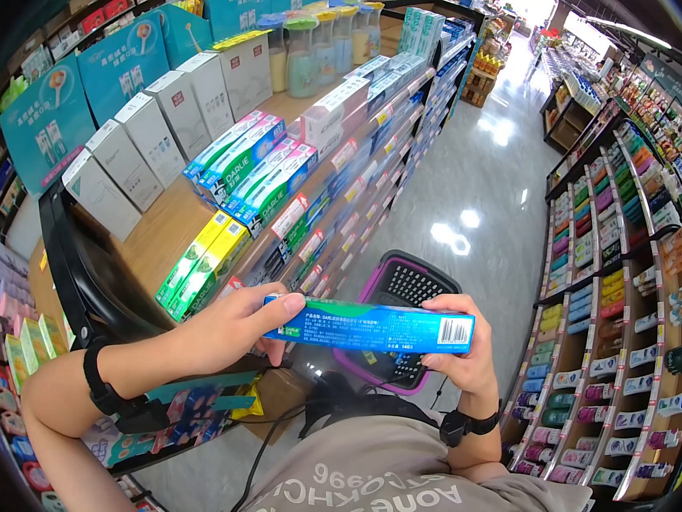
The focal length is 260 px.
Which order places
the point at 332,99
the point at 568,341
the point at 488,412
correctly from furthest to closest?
the point at 568,341, the point at 332,99, the point at 488,412

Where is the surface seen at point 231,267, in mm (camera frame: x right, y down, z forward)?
(-179, 20, 404)

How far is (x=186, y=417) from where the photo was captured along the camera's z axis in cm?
47.1

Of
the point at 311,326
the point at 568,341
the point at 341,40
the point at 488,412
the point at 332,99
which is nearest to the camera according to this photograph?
the point at 311,326

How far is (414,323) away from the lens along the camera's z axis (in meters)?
0.22

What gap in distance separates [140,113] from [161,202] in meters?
0.21

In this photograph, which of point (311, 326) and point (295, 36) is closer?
point (311, 326)

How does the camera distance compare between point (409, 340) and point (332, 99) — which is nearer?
point (409, 340)

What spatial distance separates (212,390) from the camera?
0.55 metres

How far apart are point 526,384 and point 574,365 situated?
397 mm

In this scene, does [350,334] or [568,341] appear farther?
[568,341]

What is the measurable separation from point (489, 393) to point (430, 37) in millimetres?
997

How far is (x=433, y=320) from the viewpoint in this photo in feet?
0.74

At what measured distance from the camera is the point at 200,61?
0.36 meters

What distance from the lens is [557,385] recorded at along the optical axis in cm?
96.6

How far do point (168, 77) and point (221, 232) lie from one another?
346 millimetres

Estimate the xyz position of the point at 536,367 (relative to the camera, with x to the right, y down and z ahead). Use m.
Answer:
(1.282, 0.746, 1.260)

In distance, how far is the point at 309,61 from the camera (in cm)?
52.1

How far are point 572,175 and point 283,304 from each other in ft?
9.35

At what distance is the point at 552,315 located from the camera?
1335 millimetres

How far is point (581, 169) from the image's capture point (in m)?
1.55

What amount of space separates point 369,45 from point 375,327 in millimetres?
910

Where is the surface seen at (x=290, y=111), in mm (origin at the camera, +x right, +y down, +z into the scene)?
(-144, -396, 638)
